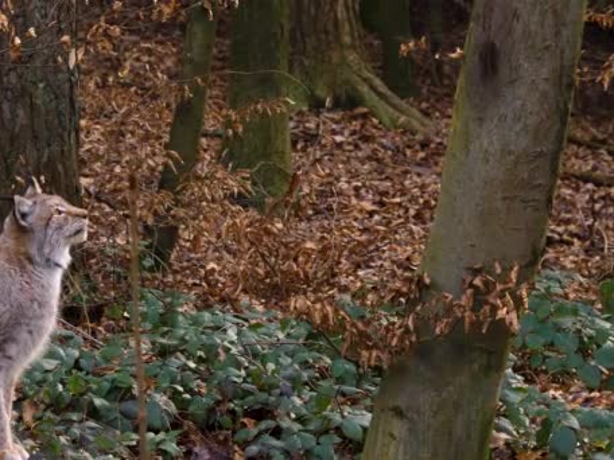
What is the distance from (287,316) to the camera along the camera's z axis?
1659 cm

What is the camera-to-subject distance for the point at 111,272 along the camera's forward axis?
17.7 metres

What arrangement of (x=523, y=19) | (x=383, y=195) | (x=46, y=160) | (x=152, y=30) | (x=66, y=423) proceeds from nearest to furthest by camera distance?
(x=523, y=19) → (x=66, y=423) → (x=46, y=160) → (x=383, y=195) → (x=152, y=30)

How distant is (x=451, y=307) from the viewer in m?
11.2

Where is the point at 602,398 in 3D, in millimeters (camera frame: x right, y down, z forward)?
(2018, 1154, 16799)

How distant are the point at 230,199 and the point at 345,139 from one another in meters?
9.76

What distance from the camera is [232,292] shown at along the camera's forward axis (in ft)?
60.6

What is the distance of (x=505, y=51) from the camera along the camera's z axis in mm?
11038

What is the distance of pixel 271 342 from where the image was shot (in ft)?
50.8

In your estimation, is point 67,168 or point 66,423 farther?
point 67,168

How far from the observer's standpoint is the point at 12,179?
53.9 ft

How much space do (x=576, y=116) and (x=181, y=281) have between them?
71.2 feet

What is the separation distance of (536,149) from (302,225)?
14.4 meters

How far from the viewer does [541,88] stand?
11.1 meters

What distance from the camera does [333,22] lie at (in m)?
35.8

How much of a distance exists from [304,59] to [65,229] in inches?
887

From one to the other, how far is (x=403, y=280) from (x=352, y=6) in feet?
79.0

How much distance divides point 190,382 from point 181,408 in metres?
0.16

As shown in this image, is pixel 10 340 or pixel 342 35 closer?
pixel 10 340

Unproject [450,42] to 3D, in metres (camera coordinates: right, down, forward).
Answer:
(2.63, -3.44, 45.08)

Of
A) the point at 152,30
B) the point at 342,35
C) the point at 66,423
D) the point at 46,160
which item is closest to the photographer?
the point at 66,423

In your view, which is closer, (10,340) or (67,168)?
(10,340)

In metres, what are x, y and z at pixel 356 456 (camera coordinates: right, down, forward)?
(0.29, 1.32, 14.31)
